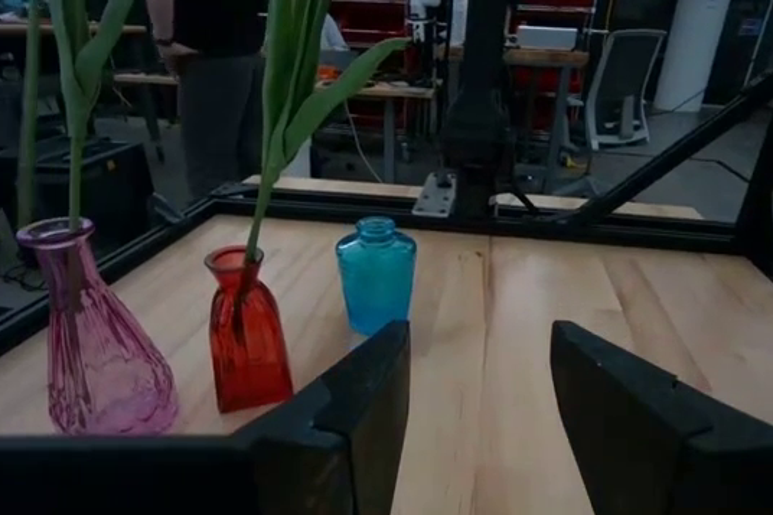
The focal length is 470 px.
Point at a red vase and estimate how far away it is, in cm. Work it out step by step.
Location: (247, 332)
Edge pixels: (230, 247), (256, 405)
Apparent size = √((256 - 230)² + (405 - 247)²) = 160 px
Actual size ≈ 11.5 cm
Depth = focal length · actual size / apparent size = 470 · 11.5 / 160 = 33.8 cm
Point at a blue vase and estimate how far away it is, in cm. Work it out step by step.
Location: (375, 274)
Edge pixels: (342, 281), (414, 268)
Apparent size = √((414 - 342)² + (281 - 268)²) = 73 px
Actual size ≈ 6.3 cm
Depth = focal length · actual size / apparent size = 470 · 6.3 / 73 = 40.6 cm
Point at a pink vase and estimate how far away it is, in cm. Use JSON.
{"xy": [97, 339], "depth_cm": 27.9}
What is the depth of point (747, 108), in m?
0.520
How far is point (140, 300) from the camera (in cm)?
44.8
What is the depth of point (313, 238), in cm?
59.3
